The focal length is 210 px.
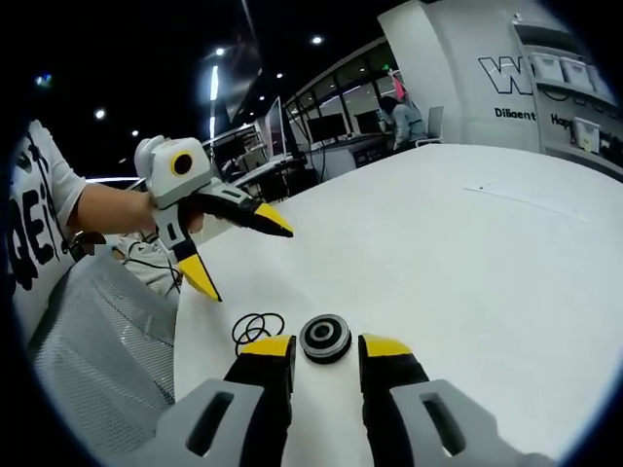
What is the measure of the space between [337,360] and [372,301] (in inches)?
2.75

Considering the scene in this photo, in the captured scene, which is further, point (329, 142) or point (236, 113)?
point (329, 142)

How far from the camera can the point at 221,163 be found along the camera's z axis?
3170mm

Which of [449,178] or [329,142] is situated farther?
[329,142]

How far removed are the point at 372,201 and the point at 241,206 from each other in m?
0.282

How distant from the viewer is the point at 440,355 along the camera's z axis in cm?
11.7

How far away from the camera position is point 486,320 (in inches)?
4.76

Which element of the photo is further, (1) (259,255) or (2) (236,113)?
(2) (236,113)

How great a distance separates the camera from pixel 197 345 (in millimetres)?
194

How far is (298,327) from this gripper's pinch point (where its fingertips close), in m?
0.075

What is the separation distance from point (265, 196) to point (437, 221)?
3240 millimetres

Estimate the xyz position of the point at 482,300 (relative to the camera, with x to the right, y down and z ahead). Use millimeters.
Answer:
(147, 56, 139)

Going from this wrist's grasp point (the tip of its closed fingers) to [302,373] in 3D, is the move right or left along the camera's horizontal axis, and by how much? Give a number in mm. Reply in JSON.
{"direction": "left", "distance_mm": 20}

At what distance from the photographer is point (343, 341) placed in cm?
14.5

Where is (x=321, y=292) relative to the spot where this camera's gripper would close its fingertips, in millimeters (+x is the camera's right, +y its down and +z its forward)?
(-4, -2, 100)

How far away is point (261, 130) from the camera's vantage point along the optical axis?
4.178 metres

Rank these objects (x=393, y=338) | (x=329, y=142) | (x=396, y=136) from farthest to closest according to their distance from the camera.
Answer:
(x=329, y=142), (x=396, y=136), (x=393, y=338)

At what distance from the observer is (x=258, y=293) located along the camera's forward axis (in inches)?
10.14

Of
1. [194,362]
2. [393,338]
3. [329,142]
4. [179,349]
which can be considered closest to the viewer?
[393,338]

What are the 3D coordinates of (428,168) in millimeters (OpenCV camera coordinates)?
(310, -203, 512)

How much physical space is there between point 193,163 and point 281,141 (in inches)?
23.22

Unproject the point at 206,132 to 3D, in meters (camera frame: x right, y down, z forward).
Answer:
(-2.616, -2.435, 3.717)

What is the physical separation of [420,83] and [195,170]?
2504mm

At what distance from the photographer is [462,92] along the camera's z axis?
1289mm

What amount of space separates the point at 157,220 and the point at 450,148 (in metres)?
0.978

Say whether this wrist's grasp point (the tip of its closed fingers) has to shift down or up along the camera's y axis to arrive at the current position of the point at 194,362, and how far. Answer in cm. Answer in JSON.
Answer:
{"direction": "down", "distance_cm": 7.9}

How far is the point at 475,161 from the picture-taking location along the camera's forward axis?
47.0cm
